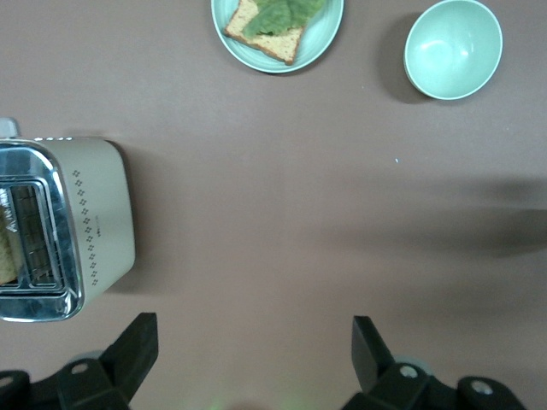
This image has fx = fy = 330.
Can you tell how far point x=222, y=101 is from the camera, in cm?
55 centimetres.

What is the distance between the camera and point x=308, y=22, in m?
0.51 metres.

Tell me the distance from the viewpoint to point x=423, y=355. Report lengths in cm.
63 centimetres.

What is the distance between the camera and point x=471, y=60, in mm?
497 millimetres.

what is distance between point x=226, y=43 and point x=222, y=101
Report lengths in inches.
3 inches.

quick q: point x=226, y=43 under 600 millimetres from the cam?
Yes.

